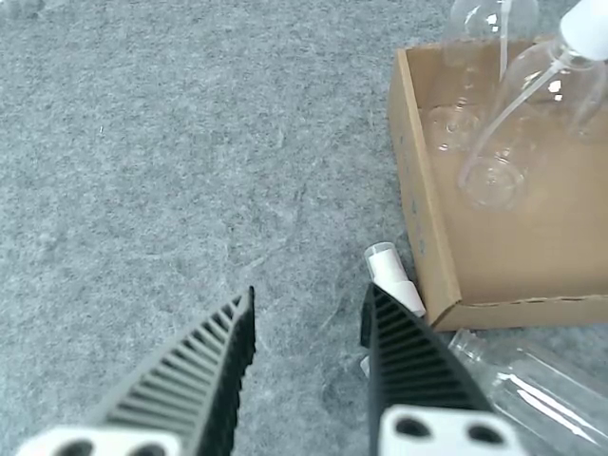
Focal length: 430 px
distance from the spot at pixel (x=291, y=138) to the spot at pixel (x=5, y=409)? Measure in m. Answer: It comes to 0.224 meters.
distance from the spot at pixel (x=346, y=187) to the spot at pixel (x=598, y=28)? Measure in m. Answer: It comes to 0.149 meters.
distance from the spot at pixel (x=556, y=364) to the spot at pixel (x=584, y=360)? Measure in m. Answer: It comes to 0.016 meters.
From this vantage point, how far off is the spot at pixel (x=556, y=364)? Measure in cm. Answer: Approximately 21.4 centimeters.
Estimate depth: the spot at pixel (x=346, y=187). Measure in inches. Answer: Estimated at 10.6 inches.
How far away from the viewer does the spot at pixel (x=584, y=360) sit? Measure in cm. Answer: Depth: 21.5 centimeters.
